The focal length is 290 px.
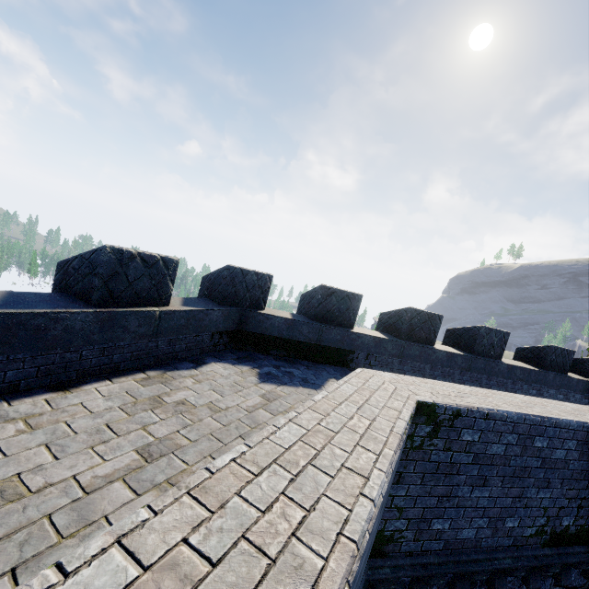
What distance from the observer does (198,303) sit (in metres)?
6.46

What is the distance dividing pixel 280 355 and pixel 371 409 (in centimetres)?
457

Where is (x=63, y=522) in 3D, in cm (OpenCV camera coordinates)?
(-178, 175, 227)

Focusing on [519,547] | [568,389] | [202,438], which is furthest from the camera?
[568,389]

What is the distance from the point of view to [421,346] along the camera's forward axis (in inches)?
350

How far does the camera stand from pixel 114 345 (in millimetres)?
4551

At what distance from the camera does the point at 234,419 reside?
4273 mm

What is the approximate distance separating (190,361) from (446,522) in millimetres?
5186

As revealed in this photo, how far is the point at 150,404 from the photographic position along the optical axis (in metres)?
4.13

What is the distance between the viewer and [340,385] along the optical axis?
3.81 meters

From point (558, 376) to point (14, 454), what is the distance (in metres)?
14.8

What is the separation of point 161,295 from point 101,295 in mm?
1016

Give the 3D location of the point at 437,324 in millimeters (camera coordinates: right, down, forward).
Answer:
(4529, 947, 9320)

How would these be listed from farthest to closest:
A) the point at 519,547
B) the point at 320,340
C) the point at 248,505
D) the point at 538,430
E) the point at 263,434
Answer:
the point at 320,340, the point at 519,547, the point at 538,430, the point at 263,434, the point at 248,505

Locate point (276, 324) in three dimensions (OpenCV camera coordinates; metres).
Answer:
(-0.46, 0.77, 7.54)

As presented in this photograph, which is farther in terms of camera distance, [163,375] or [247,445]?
[163,375]

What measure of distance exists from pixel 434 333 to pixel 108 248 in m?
8.99

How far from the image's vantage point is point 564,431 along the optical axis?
5059 millimetres

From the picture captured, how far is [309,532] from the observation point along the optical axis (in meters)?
1.55

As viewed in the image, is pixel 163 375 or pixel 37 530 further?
pixel 163 375

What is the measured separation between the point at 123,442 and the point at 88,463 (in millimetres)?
403

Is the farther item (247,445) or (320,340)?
(320,340)
